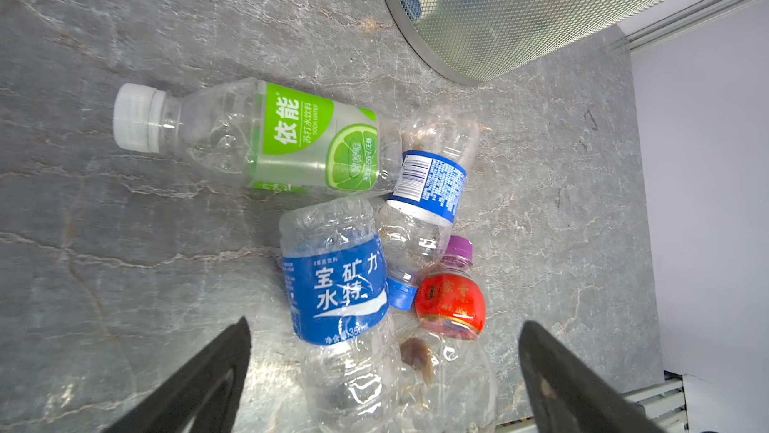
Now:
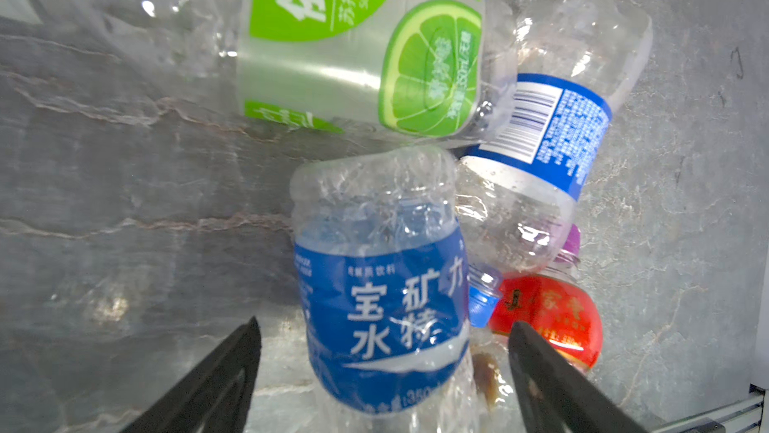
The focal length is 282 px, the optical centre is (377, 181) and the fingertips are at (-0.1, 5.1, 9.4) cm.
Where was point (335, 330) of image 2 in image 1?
[307, 297]
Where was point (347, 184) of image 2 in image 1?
[310, 218]
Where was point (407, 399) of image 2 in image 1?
[349, 333]
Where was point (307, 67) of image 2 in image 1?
[288, 163]
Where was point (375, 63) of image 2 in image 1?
[322, 158]
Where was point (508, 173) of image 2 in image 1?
[407, 208]
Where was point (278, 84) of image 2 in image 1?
[274, 172]
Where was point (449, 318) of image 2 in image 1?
[369, 286]
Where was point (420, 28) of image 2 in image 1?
[344, 139]
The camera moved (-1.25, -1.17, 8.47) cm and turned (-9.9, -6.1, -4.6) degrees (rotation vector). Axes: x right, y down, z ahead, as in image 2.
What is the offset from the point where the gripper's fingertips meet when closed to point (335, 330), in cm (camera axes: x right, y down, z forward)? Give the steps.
Same point in image 1: (307, 297)
Lens distortion: small
With the camera's turn undone = (307, 297) rotated by (9.9, 6.1, 4.6) degrees = (334, 237)
Parallax in y = 237 - 330 = -93 px
Pixels from centre = 237 - 181 = 56 px
Depth = (focal length · move down - pixels from centre · move ahead) / parallax = (282 · (-1.17) - 56 · 8.47) / (-93) = (-329.94 - 474.32) / (-93) = -804.26 / (-93) = 8.6 cm
Right of the camera ≈ -1.3 cm
Down from the camera ≈ 4.3 cm
Offset = (right, down, depth) - fingertips = (-1.3, 4.3, 8.6) - (-0.1, 5.1, 9.4) = (-1.2, -0.8, -0.8) cm
Is that point where the fingertips would close? maybe
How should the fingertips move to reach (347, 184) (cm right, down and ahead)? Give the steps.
Same point in image 1: (310, 218)
Lens distortion: small, but non-square pixels can throw off triangulation
Depth by eye ≈ 8.6 cm
Right of the camera = (x - centre x) · depth / focal length = (347 - 377) · 8.6 / 282 = -0.9 cm
Down from the camera = (y - centre y) · depth / focal length = (184 - 181) · 8.6 / 282 = 0.1 cm
Offset = (right, down, depth) - fingertips = (-0.9, 0.1, 8.6) - (-0.1, 5.1, 9.4) = (-0.8, -5.0, -0.8) cm
Is that point where the fingertips would close? no
